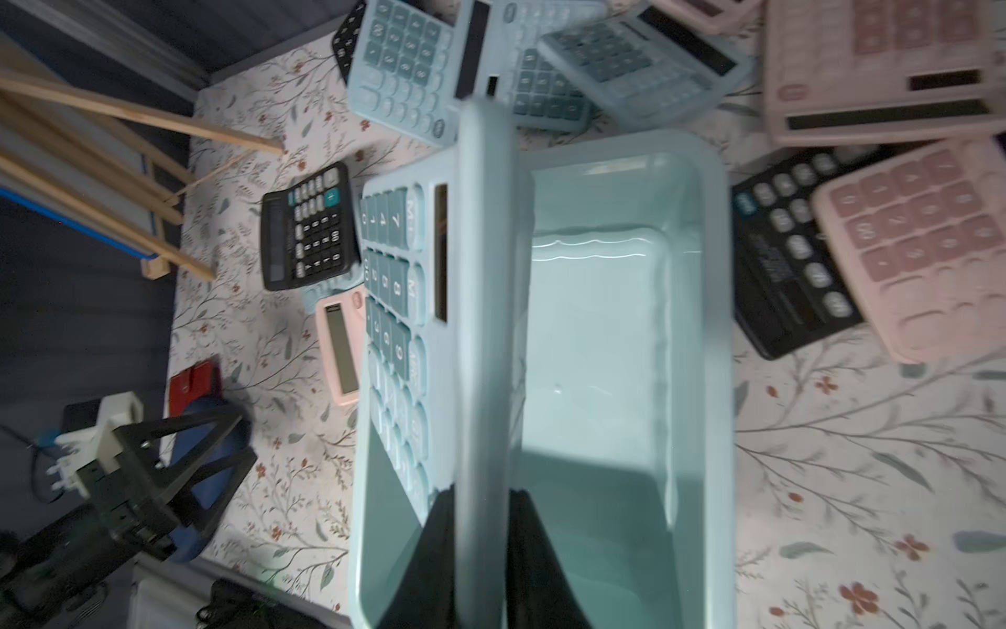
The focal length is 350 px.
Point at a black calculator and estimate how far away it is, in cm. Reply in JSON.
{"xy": [309, 228], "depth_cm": 41.4}
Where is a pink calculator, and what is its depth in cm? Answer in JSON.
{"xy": [899, 226], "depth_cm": 23.0}
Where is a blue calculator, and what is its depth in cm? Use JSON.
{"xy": [651, 71], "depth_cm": 28.3}
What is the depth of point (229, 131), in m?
0.468
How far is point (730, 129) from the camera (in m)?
0.302
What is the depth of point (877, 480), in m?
0.247
